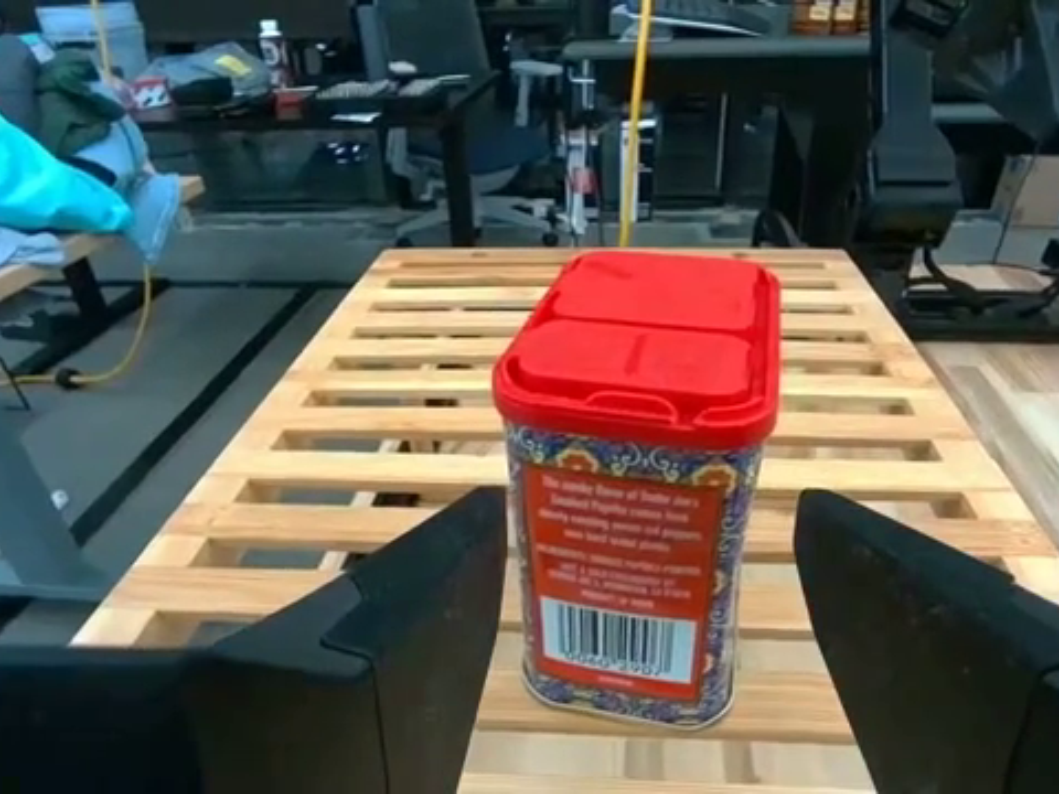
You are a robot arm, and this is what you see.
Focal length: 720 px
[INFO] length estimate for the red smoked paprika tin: 10 centimetres.
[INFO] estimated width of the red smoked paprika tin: 4 centimetres.
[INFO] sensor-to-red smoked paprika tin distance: 12 centimetres.
